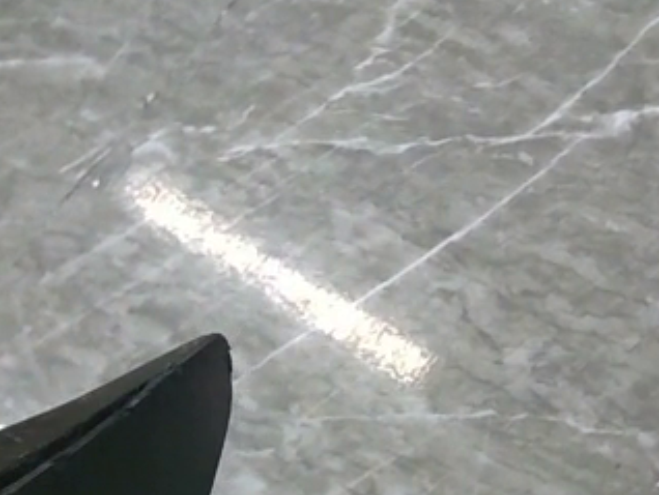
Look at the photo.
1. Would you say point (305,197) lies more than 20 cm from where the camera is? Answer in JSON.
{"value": true}
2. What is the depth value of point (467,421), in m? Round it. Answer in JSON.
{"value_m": 0.38}
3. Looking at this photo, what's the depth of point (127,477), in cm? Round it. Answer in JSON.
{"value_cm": 11}
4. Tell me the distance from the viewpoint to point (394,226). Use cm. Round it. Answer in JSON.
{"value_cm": 42}
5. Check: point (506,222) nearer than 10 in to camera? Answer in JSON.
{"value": false}
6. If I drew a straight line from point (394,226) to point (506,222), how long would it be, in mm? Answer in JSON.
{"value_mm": 57}
